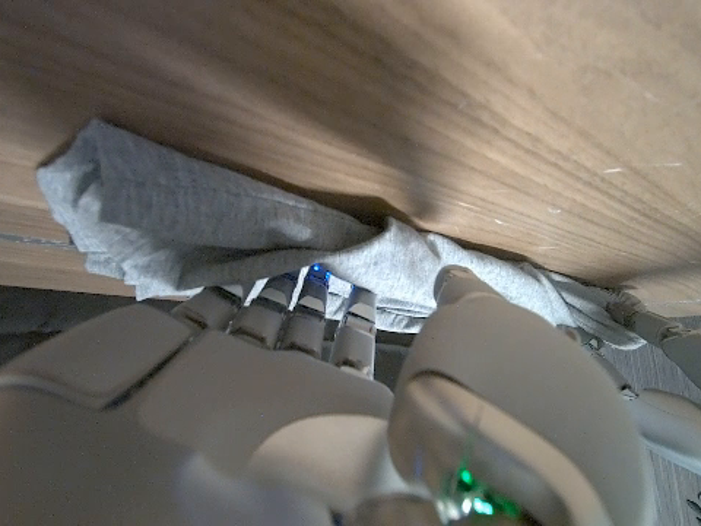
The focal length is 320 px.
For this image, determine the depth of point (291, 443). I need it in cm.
About 5.6 cm from the camera.
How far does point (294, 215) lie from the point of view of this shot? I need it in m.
Its depth is about 0.117 m.
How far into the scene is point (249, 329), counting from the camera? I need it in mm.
Roughly 100 mm.
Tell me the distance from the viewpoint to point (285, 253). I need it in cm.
Roughly 12.0 cm from the viewpoint.
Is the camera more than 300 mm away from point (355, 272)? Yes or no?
No
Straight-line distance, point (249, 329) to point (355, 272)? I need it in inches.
2.0 in
